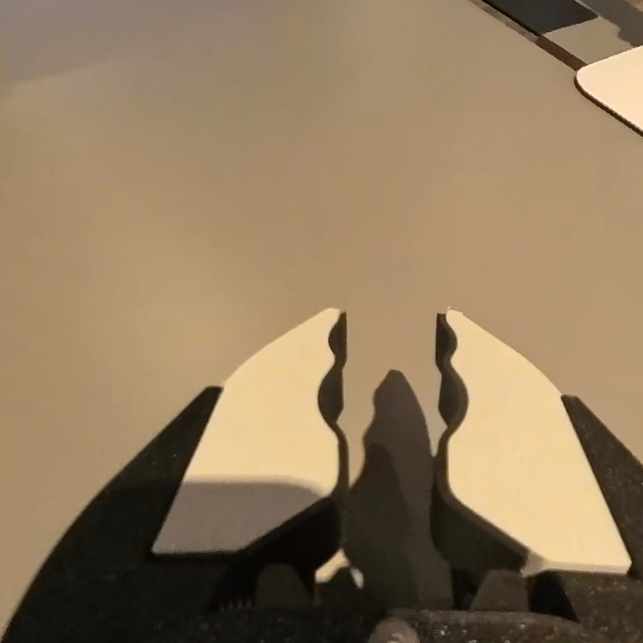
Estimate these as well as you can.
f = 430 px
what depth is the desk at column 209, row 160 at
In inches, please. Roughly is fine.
Roughly 10 in.
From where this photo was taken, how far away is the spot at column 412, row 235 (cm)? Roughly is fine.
23 cm.
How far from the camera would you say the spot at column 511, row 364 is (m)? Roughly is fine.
Around 0.09 m.
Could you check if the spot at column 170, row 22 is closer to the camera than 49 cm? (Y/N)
Y
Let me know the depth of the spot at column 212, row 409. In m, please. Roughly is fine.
About 0.09 m.
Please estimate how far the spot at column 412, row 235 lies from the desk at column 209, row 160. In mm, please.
They're about 122 mm apart.
